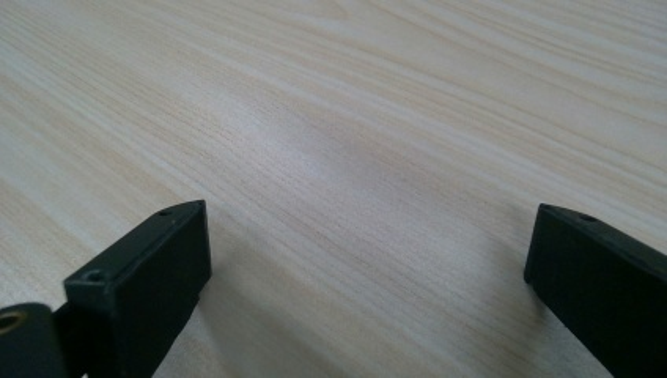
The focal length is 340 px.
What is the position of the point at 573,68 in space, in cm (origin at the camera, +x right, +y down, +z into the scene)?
(9.7, -4.9, 13.7)

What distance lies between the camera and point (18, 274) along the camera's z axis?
100mm

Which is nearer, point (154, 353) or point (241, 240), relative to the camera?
point (154, 353)

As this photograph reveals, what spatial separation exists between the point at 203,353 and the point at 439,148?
97 millimetres

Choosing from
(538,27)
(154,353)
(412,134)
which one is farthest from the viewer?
(538,27)

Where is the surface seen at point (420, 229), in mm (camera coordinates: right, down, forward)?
(28, 13, 107)

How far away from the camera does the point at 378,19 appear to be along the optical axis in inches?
5.94

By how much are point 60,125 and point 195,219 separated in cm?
9.3

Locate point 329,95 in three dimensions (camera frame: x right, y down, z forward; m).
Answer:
(-0.001, -0.036, 0.131)

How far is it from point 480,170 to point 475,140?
1.2 cm

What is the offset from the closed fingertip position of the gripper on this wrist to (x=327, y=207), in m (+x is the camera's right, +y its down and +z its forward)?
(-0.010, -0.001, -0.002)

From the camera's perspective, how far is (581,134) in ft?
0.401

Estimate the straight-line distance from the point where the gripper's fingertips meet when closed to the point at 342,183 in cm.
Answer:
1.0

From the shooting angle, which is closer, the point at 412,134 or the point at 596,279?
the point at 596,279

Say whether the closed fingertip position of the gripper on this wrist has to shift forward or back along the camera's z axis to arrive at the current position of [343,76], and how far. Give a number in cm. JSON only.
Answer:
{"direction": "forward", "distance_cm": 2.3}

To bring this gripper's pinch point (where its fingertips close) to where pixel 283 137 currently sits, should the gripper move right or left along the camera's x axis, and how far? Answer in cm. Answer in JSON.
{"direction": "left", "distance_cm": 2.6}

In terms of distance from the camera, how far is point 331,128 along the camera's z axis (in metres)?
0.124

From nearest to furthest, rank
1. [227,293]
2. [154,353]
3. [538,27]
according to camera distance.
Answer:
[154,353] → [227,293] → [538,27]

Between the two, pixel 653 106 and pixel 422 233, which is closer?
pixel 422 233

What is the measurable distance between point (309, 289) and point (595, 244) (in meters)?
0.069

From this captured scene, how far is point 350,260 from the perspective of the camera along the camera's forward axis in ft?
0.337

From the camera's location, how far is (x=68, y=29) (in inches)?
5.85

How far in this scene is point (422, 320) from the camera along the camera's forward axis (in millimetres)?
95

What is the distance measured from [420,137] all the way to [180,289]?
0.091 m

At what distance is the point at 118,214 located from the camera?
109 millimetres

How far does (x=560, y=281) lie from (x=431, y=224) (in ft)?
0.127

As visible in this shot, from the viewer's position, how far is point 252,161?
0.387 feet
